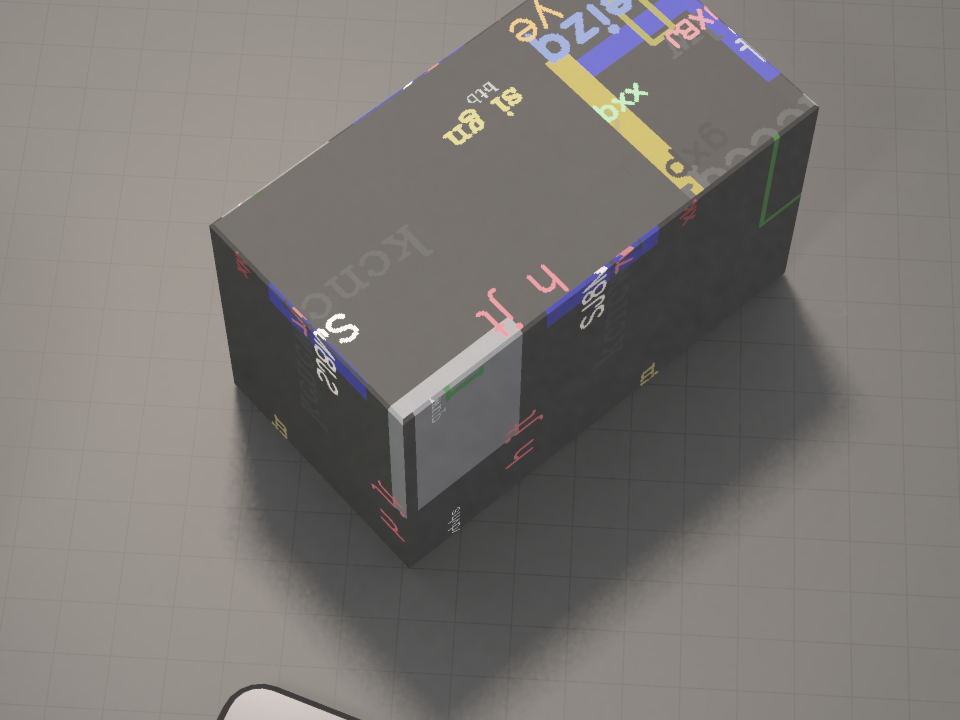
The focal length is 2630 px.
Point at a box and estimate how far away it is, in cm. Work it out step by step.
Position in the image: (510, 251)
Opposite edges: (274, 424), (751, 48)
Span in pixels = sqrt((751 - 274)**2 + (424 - 48)**2) = 607 px
Actual span ~ 14.6 cm
Distance = focal length * actual span / span in pixels = 2630 * 14.6 / 607 = 63.3 cm
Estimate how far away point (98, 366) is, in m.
0.652
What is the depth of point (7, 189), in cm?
67.7
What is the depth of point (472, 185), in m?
0.589
